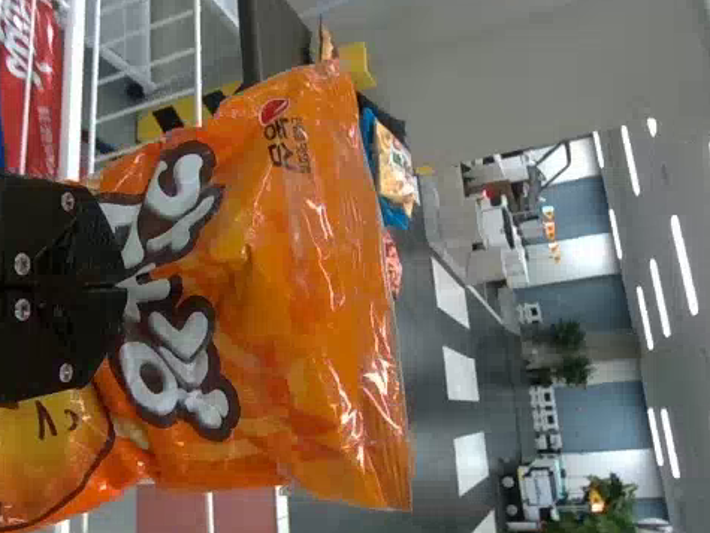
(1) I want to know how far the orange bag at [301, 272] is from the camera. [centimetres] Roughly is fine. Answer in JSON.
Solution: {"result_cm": 19}
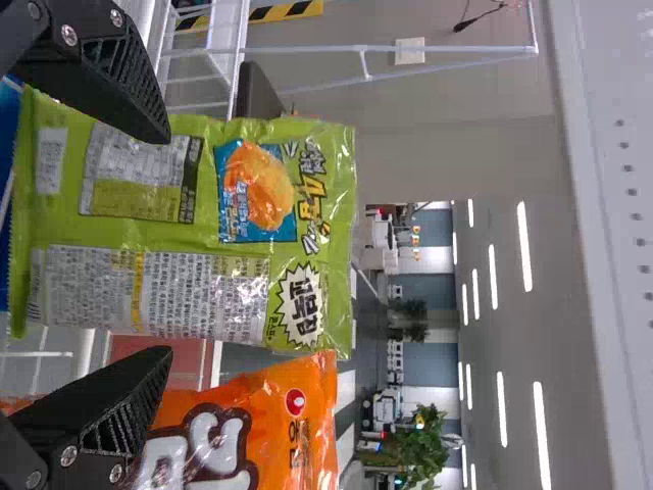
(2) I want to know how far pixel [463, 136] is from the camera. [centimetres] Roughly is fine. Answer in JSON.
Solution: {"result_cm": 159}
